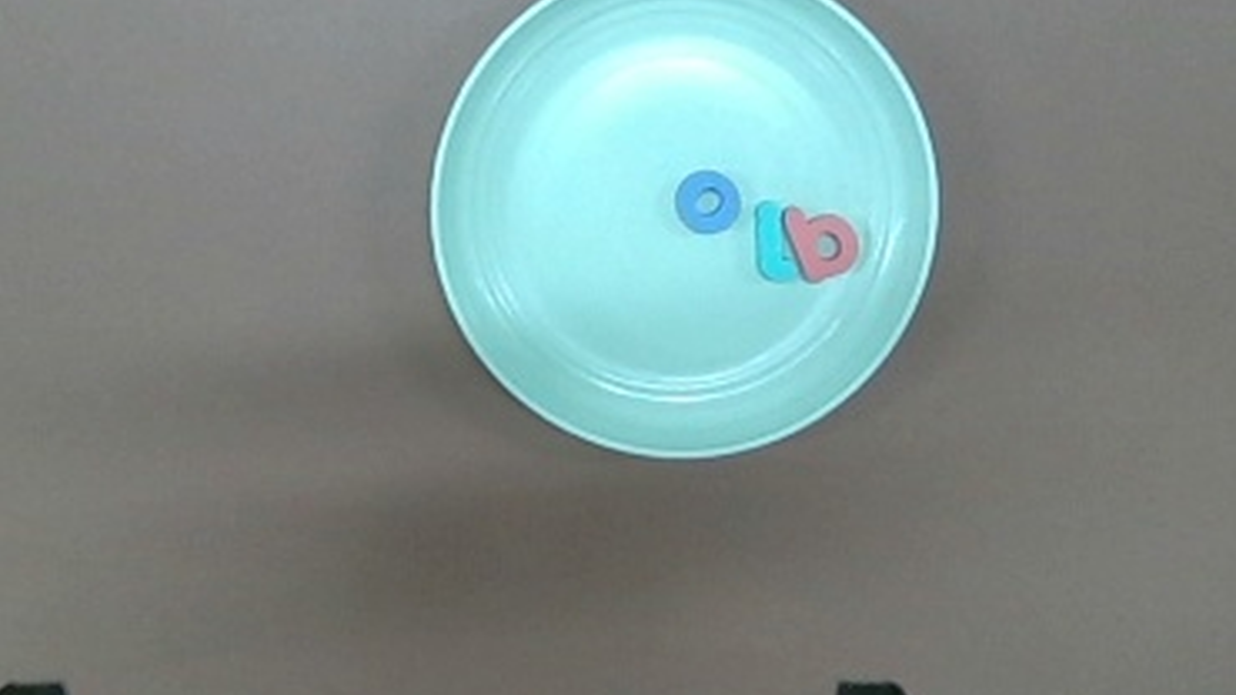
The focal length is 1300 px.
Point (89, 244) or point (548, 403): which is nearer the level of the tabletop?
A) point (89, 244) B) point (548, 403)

A

